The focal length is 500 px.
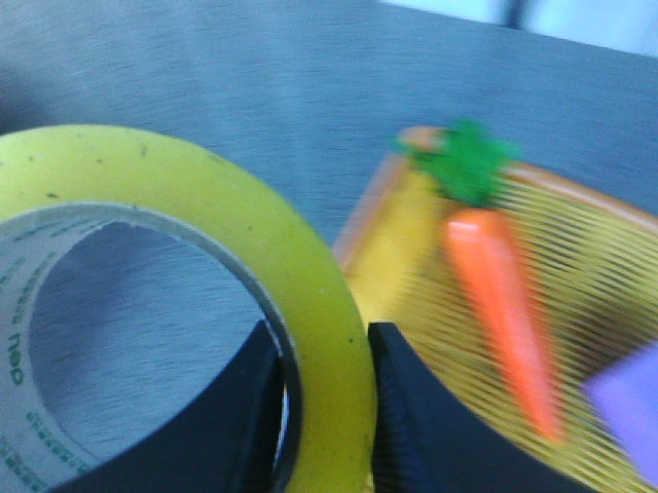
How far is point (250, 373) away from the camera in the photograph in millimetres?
87

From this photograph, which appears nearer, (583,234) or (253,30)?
(583,234)

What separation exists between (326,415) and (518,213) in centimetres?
28.0

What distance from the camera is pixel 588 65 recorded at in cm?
43.3

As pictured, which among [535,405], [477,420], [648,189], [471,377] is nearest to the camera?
[477,420]

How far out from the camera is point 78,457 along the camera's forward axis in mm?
132

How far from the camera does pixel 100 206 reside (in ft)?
0.275

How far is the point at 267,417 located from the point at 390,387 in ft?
0.068

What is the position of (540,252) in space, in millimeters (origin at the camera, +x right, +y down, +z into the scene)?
(146, 12, 347)

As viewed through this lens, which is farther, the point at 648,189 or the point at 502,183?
the point at 648,189

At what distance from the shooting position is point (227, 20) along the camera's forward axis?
0.462 m

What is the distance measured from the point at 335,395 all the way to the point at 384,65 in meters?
0.397

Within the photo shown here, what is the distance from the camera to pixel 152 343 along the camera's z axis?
0.356 meters

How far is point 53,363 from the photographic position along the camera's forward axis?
35.4 cm

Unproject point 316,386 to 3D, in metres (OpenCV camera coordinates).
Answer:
(-0.002, 0.027, 0.090)

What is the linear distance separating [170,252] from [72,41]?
0.223 meters

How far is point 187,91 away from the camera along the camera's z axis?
1.423 feet

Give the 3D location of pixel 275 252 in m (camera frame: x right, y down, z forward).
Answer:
(-0.009, 0.003, 0.088)

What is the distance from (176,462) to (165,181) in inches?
1.74

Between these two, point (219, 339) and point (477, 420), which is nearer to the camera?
point (477, 420)

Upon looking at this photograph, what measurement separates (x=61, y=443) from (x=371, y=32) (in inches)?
16.35

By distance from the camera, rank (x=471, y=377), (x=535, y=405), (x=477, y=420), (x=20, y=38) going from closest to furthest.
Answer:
(x=477, y=420)
(x=535, y=405)
(x=471, y=377)
(x=20, y=38)

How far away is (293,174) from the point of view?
1.329 feet
